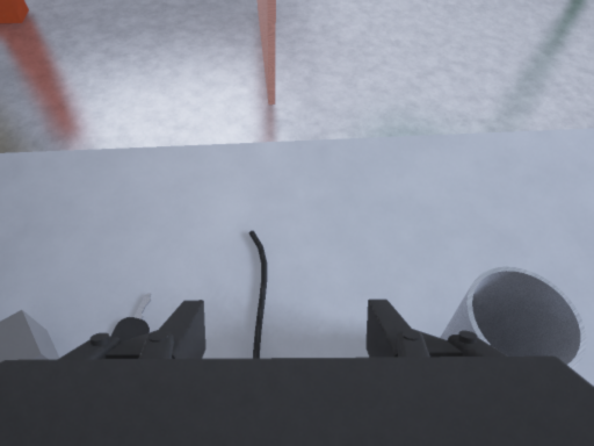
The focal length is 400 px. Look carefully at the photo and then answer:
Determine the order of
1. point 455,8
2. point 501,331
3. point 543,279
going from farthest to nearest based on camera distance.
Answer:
1. point 455,8
2. point 501,331
3. point 543,279

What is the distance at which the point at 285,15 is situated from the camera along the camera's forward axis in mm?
2213

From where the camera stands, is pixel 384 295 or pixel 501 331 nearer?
pixel 501 331

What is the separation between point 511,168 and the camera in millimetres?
452

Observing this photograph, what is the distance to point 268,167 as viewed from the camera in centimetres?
43.5

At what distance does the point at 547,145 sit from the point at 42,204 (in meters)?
0.554

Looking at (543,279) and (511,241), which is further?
(511,241)

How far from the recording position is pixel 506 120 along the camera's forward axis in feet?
5.835

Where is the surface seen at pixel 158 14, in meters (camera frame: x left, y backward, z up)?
(0.739, -2.156, 1.110)

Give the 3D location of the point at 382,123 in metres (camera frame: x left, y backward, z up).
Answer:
(-0.364, -1.725, 0.423)

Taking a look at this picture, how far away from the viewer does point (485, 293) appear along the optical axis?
0.269 m

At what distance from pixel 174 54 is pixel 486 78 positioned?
1.513 metres

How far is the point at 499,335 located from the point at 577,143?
0.318 meters

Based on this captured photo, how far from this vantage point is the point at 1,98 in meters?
1.702

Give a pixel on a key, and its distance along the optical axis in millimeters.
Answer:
(133,323), 324 millimeters

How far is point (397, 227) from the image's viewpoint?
397 millimetres

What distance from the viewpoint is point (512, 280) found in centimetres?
25.8

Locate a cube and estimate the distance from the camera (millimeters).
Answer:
[24, 339], 276 millimeters

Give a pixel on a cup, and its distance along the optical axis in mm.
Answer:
(521, 316), 272 mm

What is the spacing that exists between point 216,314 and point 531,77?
7.201 feet
